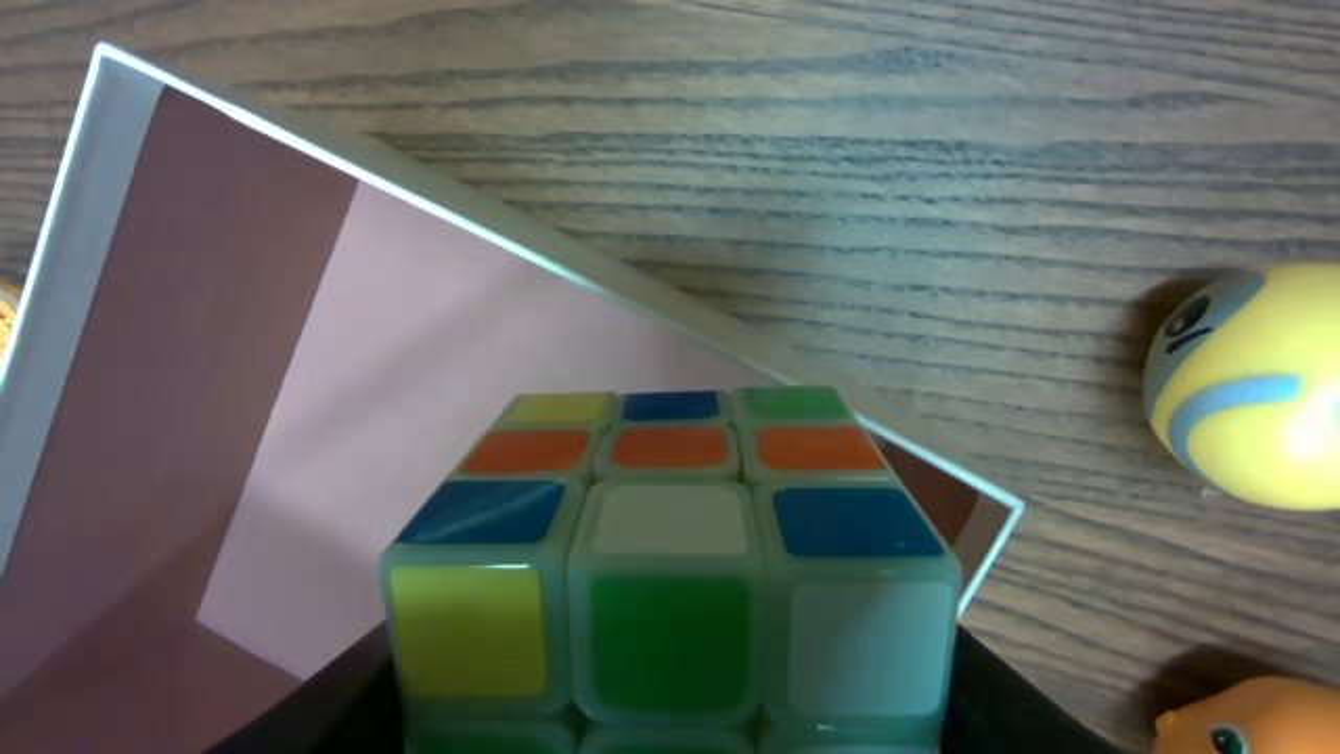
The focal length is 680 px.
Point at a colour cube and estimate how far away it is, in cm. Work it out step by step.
Position in the image: (673, 564)
Opposite edges: (384, 578), (955, 563)
Apparent span = sqrt((955 - 384)^2 + (578 - 563)^2) = 571 px
Real span ≈ 5.4 cm
Depth = focal length * real span / apparent span = 680 * 5.4 / 571 = 6.4 cm
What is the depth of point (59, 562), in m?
0.17
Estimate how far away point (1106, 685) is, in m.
0.21
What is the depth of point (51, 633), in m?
0.18
